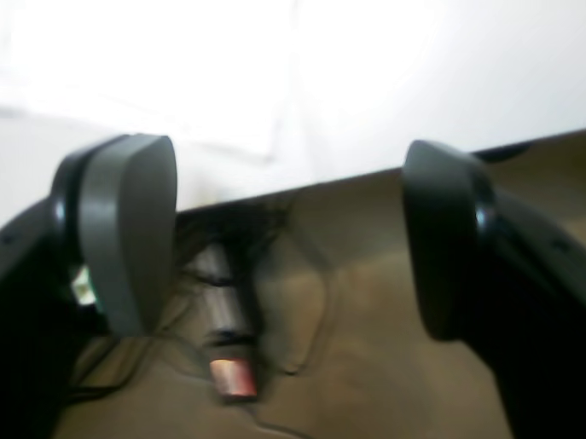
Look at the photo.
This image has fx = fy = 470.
| pixel 124,14 depth value | 162 mm. |
| distance between pixel 124,14 and pixel 536,62 | 140 mm. |
| depth reading for pixel 228,76 | 162 mm. |
